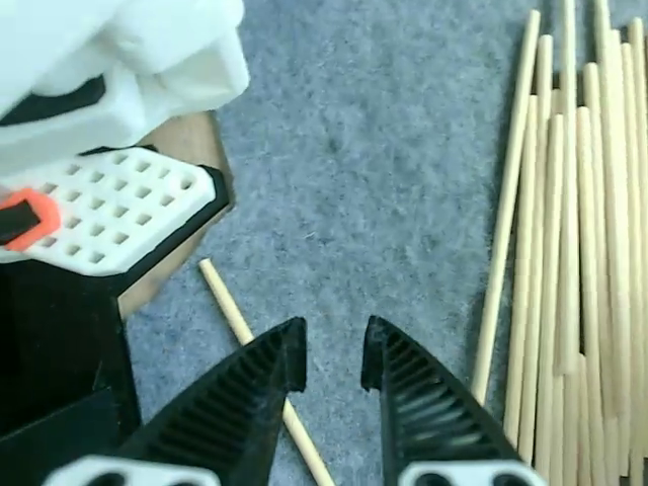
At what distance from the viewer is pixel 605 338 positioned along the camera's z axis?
18.7cm

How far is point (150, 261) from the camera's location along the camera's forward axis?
0.18 meters

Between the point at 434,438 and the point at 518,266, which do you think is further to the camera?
the point at 518,266

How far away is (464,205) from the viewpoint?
19.3 centimetres

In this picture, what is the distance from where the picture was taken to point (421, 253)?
18.9 centimetres

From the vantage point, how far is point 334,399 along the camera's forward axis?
0.596ft

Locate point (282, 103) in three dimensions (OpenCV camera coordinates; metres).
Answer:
(-0.022, -0.059, 0.191)

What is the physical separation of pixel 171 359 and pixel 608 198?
0.628ft

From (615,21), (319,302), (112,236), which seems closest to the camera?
(112,236)

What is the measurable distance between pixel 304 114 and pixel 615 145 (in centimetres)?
13.3

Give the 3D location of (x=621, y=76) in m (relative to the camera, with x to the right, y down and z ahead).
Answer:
(0.126, -0.074, 0.202)

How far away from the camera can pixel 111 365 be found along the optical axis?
0.17m

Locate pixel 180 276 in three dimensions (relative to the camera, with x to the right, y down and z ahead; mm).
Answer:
(-61, 13, 181)

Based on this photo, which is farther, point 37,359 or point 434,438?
point 37,359

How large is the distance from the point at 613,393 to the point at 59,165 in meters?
0.23

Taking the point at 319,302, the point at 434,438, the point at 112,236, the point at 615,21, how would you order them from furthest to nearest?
the point at 615,21
the point at 319,302
the point at 112,236
the point at 434,438

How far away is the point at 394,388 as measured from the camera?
9.7 centimetres

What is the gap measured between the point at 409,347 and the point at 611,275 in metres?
0.13

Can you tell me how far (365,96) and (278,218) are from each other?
0.06 metres

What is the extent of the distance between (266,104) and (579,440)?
18.7 centimetres

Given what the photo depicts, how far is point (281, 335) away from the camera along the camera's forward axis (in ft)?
0.39

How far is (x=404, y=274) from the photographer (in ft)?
0.62
